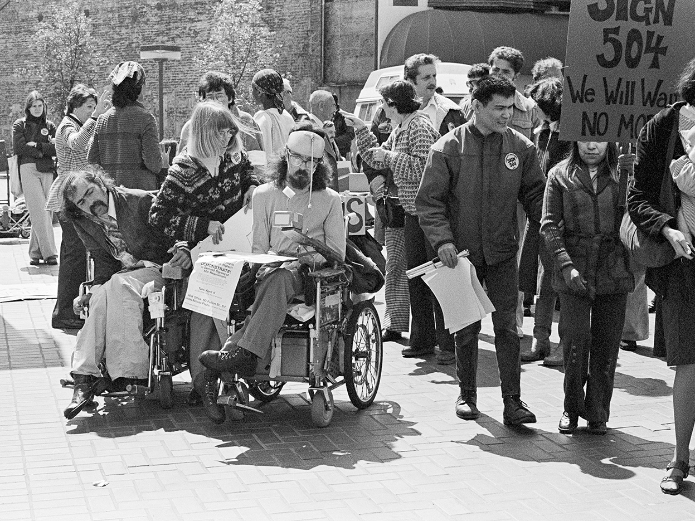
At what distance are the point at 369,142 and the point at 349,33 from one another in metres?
19.3

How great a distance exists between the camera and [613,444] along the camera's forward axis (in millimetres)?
5627

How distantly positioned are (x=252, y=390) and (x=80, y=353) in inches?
41.1

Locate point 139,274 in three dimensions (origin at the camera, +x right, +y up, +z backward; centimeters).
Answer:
(-125, -8, -626)

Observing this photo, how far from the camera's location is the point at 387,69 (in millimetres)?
16777

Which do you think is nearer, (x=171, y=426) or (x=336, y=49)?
(x=171, y=426)

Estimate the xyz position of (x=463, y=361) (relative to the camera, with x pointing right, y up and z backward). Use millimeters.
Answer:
(672, -588, -6084)

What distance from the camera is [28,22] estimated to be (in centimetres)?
3583

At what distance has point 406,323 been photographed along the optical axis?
8307mm

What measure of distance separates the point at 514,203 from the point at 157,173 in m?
3.35

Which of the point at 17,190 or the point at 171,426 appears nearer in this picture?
the point at 171,426

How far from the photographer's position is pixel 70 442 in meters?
5.60

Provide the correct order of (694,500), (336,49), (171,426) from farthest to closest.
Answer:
(336,49) > (171,426) > (694,500)

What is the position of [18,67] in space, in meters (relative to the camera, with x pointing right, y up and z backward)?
(-11.06, 6.51, -35.01)

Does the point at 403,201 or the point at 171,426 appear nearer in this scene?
the point at 171,426

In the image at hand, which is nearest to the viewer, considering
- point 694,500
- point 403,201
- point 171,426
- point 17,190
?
point 694,500

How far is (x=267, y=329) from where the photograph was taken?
5.66 m

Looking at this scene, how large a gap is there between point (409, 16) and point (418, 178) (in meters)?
17.0

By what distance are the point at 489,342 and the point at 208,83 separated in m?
3.05

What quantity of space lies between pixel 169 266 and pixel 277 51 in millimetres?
23541

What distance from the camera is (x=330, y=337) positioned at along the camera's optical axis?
5.96 meters

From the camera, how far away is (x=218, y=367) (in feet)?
18.5

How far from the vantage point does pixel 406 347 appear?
7.94m
